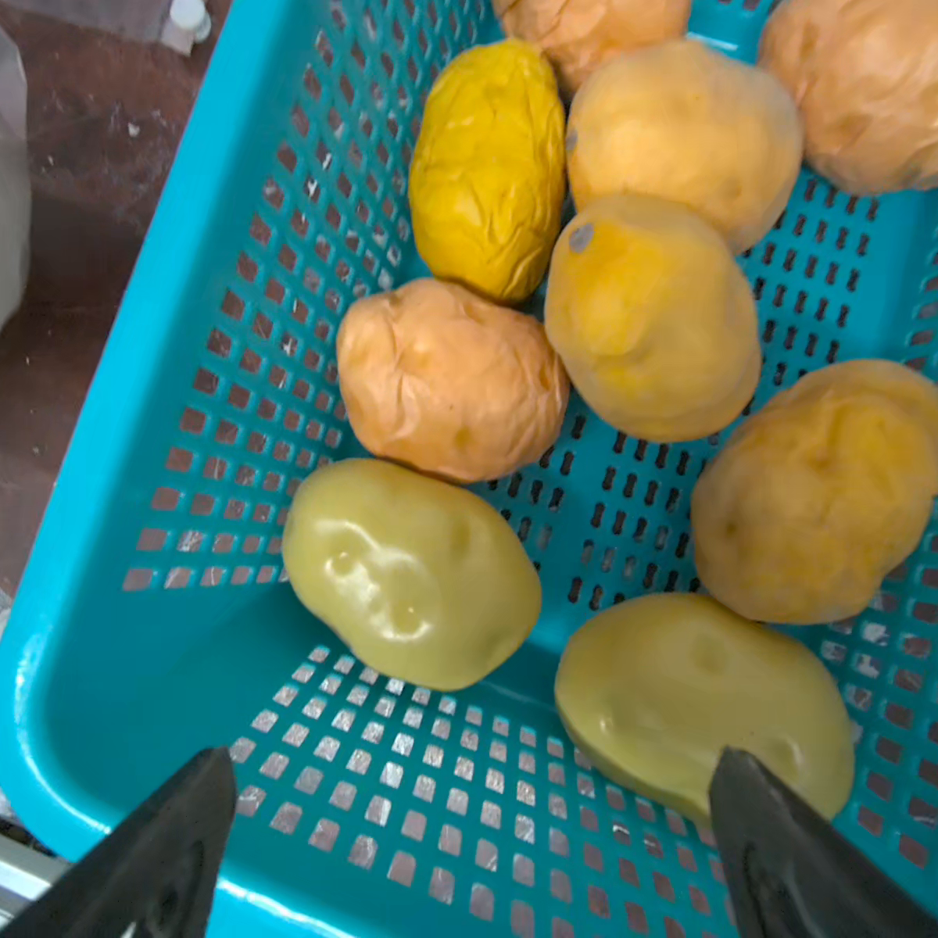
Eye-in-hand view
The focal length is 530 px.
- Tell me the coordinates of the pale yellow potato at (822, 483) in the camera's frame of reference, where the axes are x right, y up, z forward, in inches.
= (4.1, -0.1, 6.1)
